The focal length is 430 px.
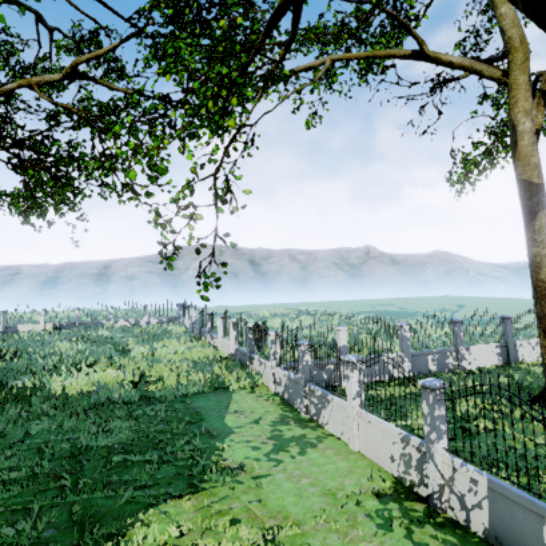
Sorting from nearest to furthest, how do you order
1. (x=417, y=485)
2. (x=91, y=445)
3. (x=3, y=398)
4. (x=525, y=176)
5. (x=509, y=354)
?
(x=417, y=485), (x=91, y=445), (x=525, y=176), (x=3, y=398), (x=509, y=354)

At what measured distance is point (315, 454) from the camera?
11.7 meters

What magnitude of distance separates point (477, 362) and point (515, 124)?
11.8 metres

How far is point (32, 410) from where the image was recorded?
15.5 metres

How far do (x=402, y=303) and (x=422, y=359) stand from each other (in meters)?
56.4

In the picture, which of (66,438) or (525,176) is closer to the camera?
(66,438)

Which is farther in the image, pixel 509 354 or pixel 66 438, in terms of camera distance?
pixel 509 354

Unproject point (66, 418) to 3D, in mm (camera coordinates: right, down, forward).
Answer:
(-6706, 4578, 14657)

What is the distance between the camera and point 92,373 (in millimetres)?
20309

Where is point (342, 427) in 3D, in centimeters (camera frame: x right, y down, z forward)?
(197, 428, 1284)

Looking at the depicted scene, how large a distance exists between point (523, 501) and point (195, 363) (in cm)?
1804

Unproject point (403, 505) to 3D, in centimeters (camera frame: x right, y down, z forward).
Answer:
(260, 451, 918)

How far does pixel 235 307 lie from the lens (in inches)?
2990

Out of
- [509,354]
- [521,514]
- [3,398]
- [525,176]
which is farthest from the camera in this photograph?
[509,354]

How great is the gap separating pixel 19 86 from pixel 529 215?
61.4ft

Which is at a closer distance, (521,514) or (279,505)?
(521,514)

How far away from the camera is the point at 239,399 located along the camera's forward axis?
1695 cm

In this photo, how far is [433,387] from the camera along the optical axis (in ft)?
29.4

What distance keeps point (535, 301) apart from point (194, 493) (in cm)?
1326

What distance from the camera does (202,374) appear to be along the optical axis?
1985 centimetres

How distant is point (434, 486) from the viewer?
9.10 meters

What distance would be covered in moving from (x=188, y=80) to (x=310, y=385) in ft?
37.5

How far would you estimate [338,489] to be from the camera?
9.79 m
